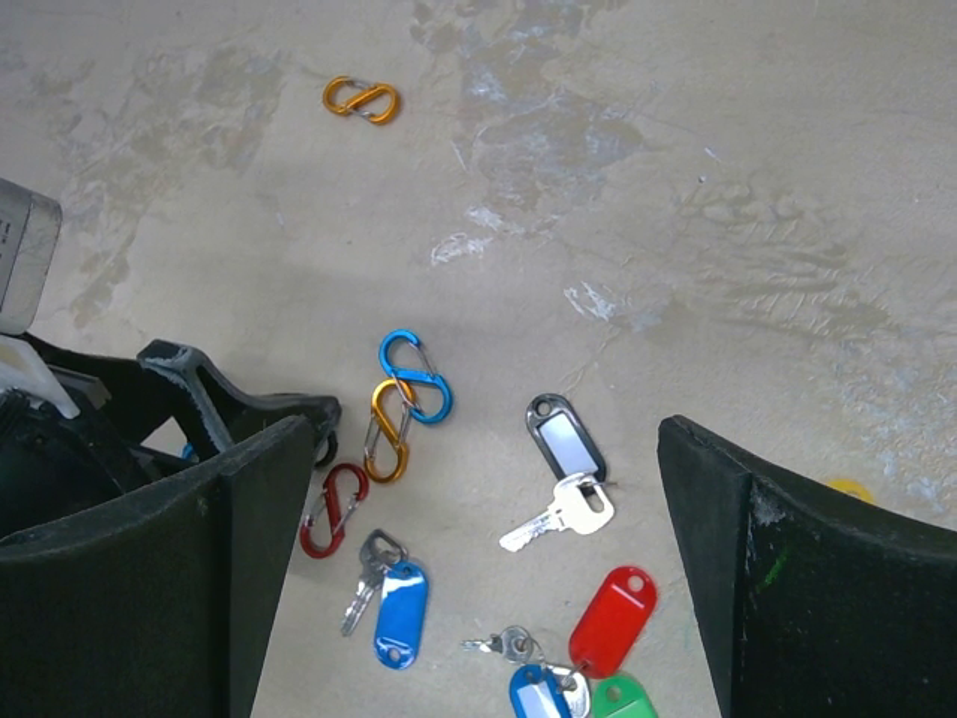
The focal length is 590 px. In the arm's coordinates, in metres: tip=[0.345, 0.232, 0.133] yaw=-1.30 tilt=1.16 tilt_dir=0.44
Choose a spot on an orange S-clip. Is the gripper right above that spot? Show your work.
Orange S-clip: pixel (374, 90)
Going straight down, the gripper lands at: (584, 460)
Offset right in the image ≈ -0.107 m
Offset up in the image ≈ 0.207 m
Image right, in the arm's axes = (cos(yaw), sin(yaw)) = (cos(-1.30), sin(-1.30)) = (0.267, -0.964)
Image up, in the arm's axes = (-sin(yaw), cos(yaw)) = (0.964, 0.267)
Move = offset right × image right + offset up × image up = -0.107 × (0.267, -0.964) + 0.207 × (0.964, 0.267) = (0.171, 0.158) m
New position = tip + move = (0.345, 0.232) + (0.171, 0.158) = (0.516, 0.390) m
Length of the move = √(0.171² + 0.158²) = 0.233 m
Lined up (within 0.02 m)? 0.233 ≥ 0.02, so no
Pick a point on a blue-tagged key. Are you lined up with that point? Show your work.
Blue-tagged key: pixel (397, 642)
Going straight down, the gripper lands at: (584, 460)
Offset right in the image ≈ -0.091 m
Offset up in the image ≈ -0.081 m
Image right, in the arm's axes = (cos(yaw), sin(yaw)) = (cos(-1.30), sin(-1.30)) = (0.267, -0.964)
Image up, in the arm's axes = (-sin(yaw), cos(yaw)) = (0.964, 0.267)
Move = offset right × image right + offset up × image up = -0.091 × (0.267, -0.964) + (-0.081) × (0.964, 0.267) = (-0.102, 0.066) m
New position = tip + move = (0.345, 0.232) + (-0.102, 0.066) = (0.243, 0.298) m
Length of the move = √((-0.102)² + 0.066²) = 0.121 m
Lined up (within 0.02 m)? 0.121 ≥ 0.02, so no
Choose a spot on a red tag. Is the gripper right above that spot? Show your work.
Red tag: pixel (613, 621)
Going straight down, the gripper lands at: (584, 460)
Offset right in the image ≈ 0.009 m
Offset up in the image ≈ -0.066 m
Image right, in the arm's axes = (cos(yaw), sin(yaw)) = (cos(-1.30), sin(-1.30)) = (0.267, -0.964)
Image up, in the arm's axes = (-sin(yaw), cos(yaw)) = (0.964, 0.267)
Move = offset right × image right + offset up × image up = 0.009 × (0.267, -0.964) + (-0.066) × (0.964, 0.267) = (-0.061, -0.026) m
New position = tip + move = (0.345, 0.232) + (-0.061, -0.026) = (0.284, 0.206) m
Length of the move = √((-0.061)² + (-0.026)²) = 0.066 m
Lined up (within 0.02 m)? 0.066 ≥ 0.02, so no
